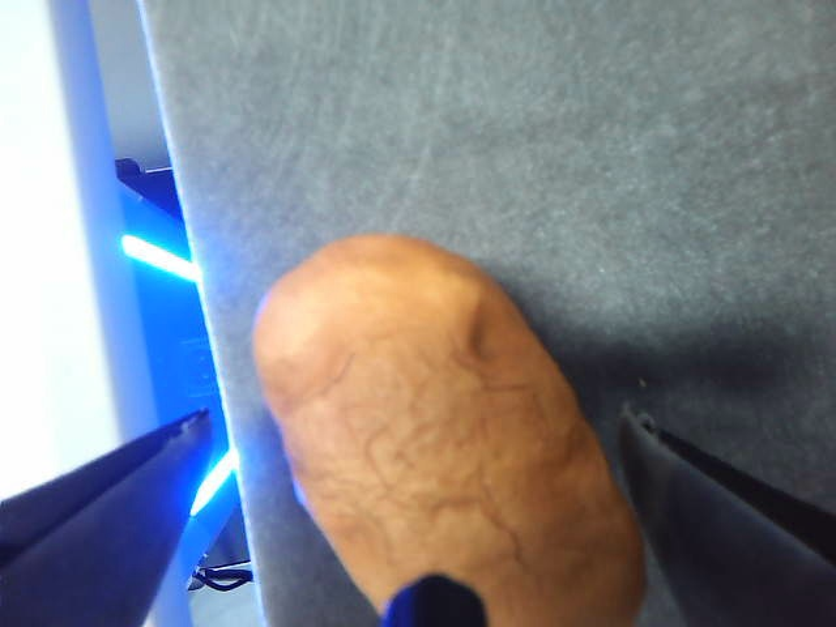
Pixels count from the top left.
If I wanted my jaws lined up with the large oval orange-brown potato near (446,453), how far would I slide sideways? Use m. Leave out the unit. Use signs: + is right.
0.003
